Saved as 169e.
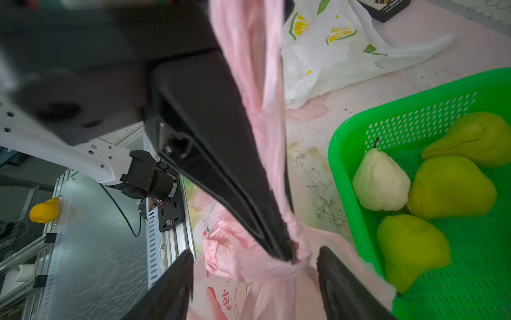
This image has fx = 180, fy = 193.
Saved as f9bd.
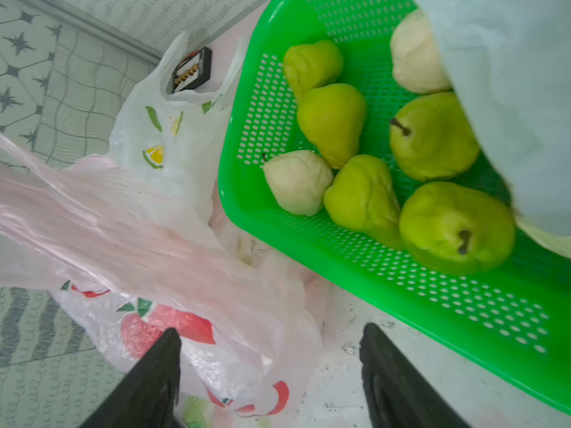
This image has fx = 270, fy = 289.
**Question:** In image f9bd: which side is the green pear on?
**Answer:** right

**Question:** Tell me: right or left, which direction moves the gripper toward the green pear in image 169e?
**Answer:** right

